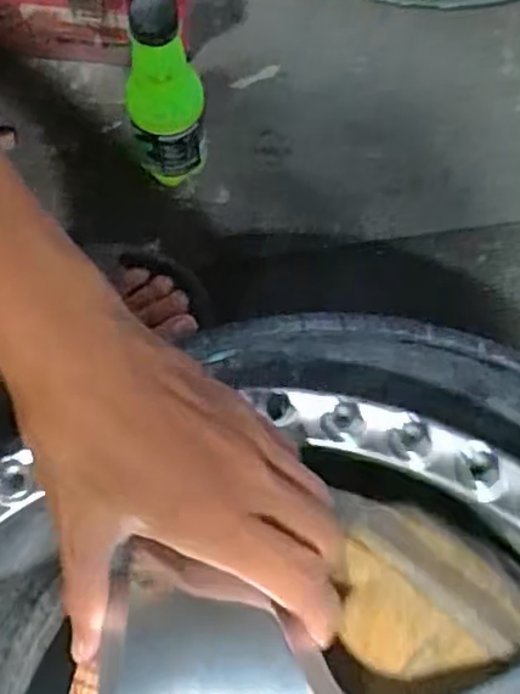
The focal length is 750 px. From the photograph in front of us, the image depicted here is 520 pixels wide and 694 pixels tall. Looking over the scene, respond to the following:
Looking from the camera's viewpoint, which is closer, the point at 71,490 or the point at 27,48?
the point at 71,490

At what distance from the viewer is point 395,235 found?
2.031 ft

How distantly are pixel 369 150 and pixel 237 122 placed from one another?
11.7 centimetres

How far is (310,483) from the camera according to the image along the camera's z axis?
0.327 metres

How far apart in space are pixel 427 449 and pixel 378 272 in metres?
0.262

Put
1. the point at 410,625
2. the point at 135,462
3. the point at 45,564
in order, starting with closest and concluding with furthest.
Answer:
the point at 135,462 → the point at 410,625 → the point at 45,564

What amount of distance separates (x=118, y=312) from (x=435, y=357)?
207 millimetres

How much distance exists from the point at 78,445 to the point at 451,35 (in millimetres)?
546

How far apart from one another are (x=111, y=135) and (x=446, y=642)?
0.468 m

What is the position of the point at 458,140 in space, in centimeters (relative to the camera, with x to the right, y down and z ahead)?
(17.0, -17.7, 63.4)

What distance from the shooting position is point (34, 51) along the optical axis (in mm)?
623

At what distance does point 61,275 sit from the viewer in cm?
28.8

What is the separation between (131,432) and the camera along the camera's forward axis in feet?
0.906

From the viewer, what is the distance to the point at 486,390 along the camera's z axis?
0.426 m

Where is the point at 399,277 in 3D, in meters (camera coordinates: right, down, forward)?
(0.113, -0.057, 0.614)

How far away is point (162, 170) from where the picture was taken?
580mm

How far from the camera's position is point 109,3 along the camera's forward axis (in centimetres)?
52.4

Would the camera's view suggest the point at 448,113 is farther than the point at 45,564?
Yes

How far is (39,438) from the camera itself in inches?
11.14

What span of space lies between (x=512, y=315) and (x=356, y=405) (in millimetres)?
276

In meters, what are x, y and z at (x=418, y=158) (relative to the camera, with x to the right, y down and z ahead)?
(0.135, -0.161, 0.631)

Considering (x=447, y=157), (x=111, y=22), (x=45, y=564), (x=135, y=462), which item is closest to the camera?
(x=135, y=462)

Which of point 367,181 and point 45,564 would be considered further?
point 367,181
